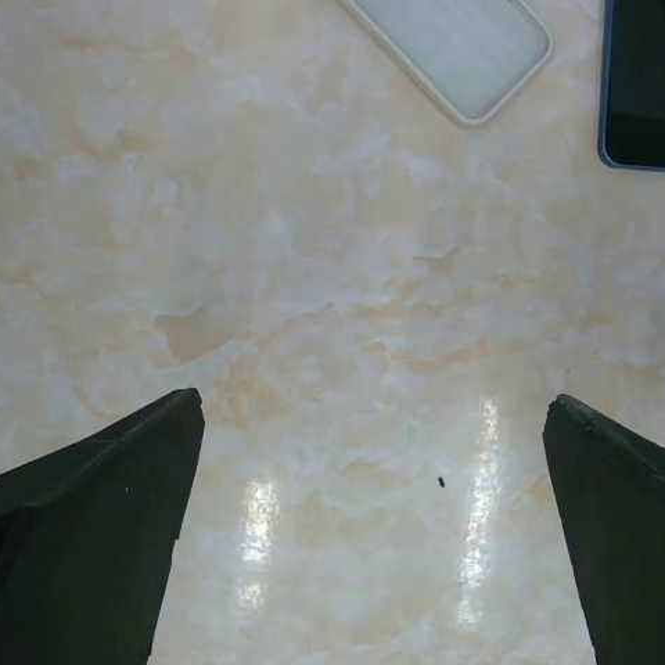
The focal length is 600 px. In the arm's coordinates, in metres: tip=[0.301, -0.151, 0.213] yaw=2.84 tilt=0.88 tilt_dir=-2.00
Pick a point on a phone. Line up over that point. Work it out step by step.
Phone: at (661, 49)
Going straight down, the gripper lands at: (316, 365)
Offset right in the picture ≈ 0.207 m
Offset up in the picture ≈ 0.191 m
Picture right, in the arm's axes = (cos(yaw), sin(yaw)) = (cos(2.84), sin(2.84)) = (-0.955, 0.297)
Picture up, in the arm's axes = (-sin(yaw), cos(yaw)) = (-0.297, -0.955)
Move = offset right · picture right + offset up · picture up = 0.207 · (-0.955, 0.297) + 0.191 · (-0.297, -0.955) = (-0.254, -0.121) m
Goal = tip + move = (0.301, -0.151) + (-0.254, -0.121) = (0.047, -0.272) m
Distance to move = √((-0.254)² + (-0.121)²) = 0.281 m
Already lined up (within 0.02 m)? 0.281 ≥ 0.02, so no
